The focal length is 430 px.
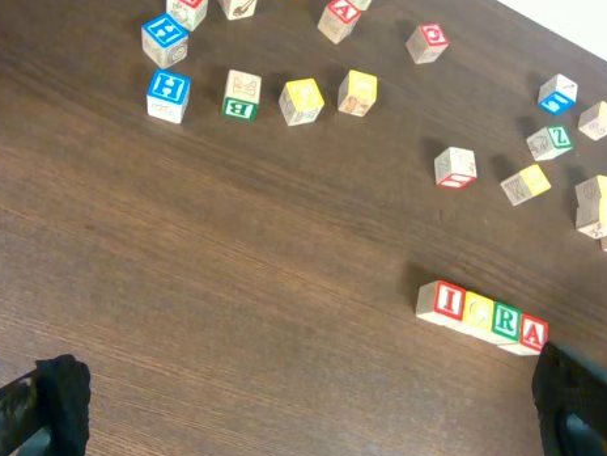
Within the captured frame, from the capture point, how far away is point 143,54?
398 mm

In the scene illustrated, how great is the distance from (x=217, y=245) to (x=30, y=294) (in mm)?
142

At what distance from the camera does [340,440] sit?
342mm

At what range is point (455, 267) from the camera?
0.428 meters

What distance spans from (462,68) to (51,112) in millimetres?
455

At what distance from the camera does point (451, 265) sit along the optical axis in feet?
1.402

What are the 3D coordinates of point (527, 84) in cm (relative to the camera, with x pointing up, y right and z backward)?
(18.7, 29.3, -55.3)

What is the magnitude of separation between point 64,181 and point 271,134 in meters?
0.185

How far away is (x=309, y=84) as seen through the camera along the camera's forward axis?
406 mm

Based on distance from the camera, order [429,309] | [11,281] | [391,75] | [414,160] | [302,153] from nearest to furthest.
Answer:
[11,281] → [429,309] → [302,153] → [414,160] → [391,75]

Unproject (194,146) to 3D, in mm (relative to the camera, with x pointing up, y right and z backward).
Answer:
(74, -99, -384)

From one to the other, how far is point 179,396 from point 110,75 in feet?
0.935

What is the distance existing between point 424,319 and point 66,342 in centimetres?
30.1

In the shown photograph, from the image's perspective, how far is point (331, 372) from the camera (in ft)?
1.173

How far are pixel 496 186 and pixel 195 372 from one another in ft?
1.222

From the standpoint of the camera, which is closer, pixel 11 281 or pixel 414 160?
pixel 11 281

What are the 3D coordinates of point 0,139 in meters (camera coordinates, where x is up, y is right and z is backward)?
(0.071, -0.243, -0.335)

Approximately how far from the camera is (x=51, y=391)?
8.1cm

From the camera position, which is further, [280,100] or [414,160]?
[414,160]

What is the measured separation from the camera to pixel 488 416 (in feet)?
1.271

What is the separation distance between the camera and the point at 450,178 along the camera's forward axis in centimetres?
44.1

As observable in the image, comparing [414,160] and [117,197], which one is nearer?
[117,197]

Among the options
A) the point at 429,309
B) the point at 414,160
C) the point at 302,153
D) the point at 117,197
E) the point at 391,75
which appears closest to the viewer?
the point at 117,197
